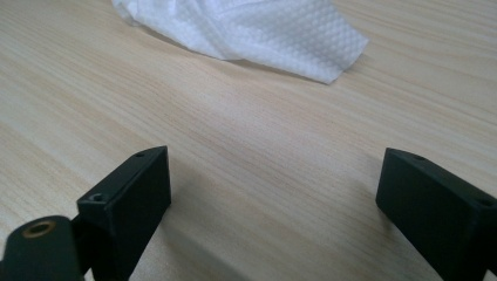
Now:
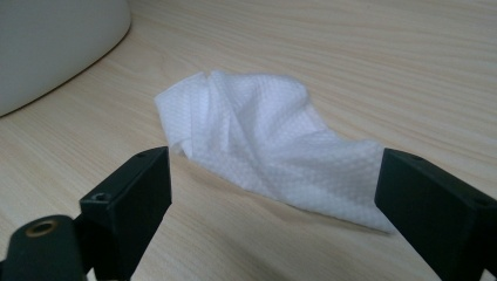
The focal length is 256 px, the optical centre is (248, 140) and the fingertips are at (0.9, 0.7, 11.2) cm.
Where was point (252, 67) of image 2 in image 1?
out of view
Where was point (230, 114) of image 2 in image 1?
out of view
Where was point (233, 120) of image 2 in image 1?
out of view
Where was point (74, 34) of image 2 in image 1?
out of view
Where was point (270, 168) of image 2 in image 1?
[216, 22]
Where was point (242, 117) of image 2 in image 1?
out of view
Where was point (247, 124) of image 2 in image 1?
out of view
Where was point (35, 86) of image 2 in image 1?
out of view
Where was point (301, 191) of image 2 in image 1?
[246, 46]
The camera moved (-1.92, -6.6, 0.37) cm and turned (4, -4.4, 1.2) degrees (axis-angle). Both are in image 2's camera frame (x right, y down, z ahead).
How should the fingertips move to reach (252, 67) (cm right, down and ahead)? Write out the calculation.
In image 1: out of view, so can't triangulate
Depth ≈ 19.4 cm
Right of the camera = (x − centre x) × depth / focal length = (252 − 248) × 19.4 / 256 = 0.3 cm
Down from the camera = (y − centre y) × depth / focal length = (67 − 140) × 19.4 / 256 = -5.5 cm
Offset = (right, down, depth) − fingertips = (0.3, -5.5, 19.4) − (0.9, 0.7, 11.2) = (-0.6, -6.2, 8.2) cm
Between the fingers? no
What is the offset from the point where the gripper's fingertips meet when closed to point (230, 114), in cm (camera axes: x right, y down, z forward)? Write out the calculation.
In image 1: out of view, so can't triangulate
Depth ≈ 14.6 cm
Right of the camera = (x − centre x) × depth / focal length = (230 − 248) × 14.6 / 256 = -1.0 cm
Down from the camera = (y − centre y) × depth / focal length = (114 − 140) × 14.6 / 256 = -1.5 cm
Offset = (right, down, depth) − fingertips = (-1.0, -1.5, 14.6) − (0.9, 0.7, 11.2) = (-1.9, -2.2, 3.4) cm
Between the fingers? no
